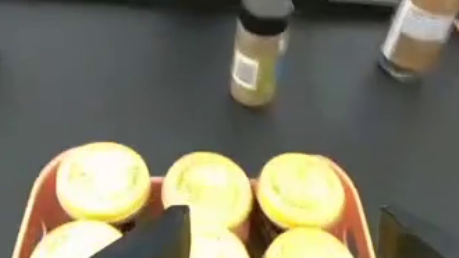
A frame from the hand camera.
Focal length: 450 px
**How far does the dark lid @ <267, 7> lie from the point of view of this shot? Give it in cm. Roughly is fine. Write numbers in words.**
Thirty-eight centimetres

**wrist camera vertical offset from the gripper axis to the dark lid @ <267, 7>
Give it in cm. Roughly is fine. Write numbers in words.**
Four centimetres up

